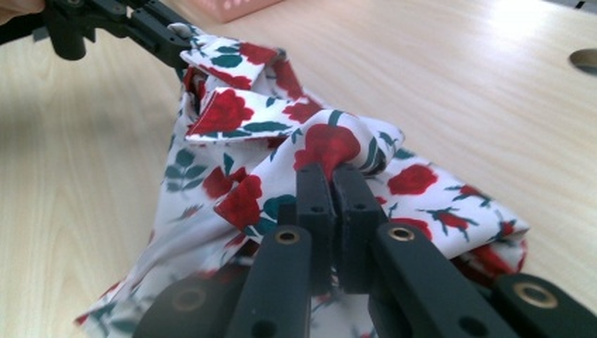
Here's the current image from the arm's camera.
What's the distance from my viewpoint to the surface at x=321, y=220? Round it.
I'd say 0.08m.
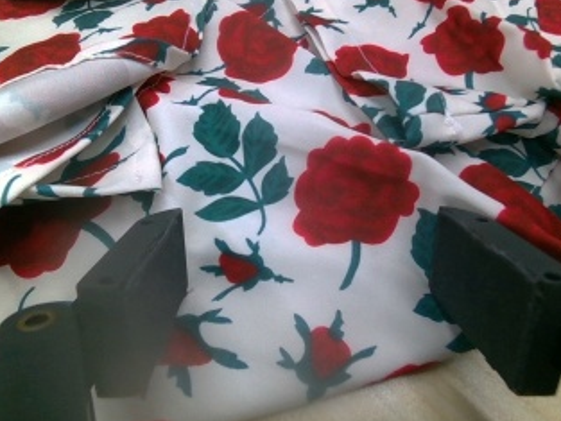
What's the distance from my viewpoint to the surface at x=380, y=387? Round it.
I'd say 0.08m.
